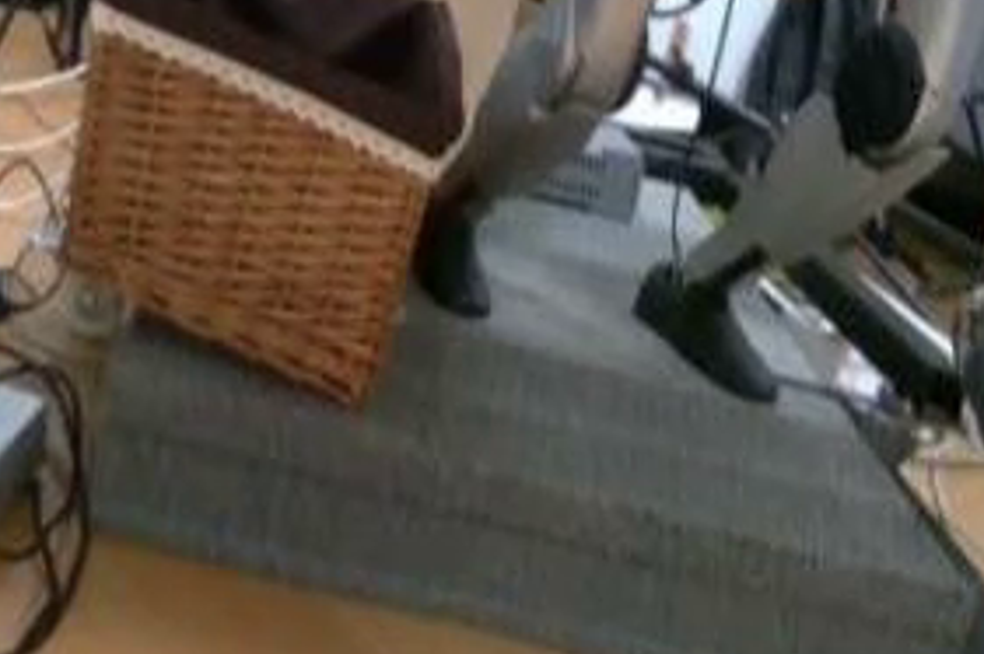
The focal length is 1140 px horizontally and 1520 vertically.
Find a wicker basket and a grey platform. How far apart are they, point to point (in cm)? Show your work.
Wicker basket: pixel (246, 211), depth ≈ 95.9 cm
Grey platform: pixel (541, 480), depth ≈ 96.7 cm
Offset in the image plane ≈ 30.3 cm
Depth offset = 96.7 − 95.9 = 0.8 cm
Distance = √(offset in the image plane² + depth offset²) = √(30.3² + 0.8²) = 30.3 cm
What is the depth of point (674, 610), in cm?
97.4
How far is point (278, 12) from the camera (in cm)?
129.2
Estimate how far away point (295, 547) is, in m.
0.97
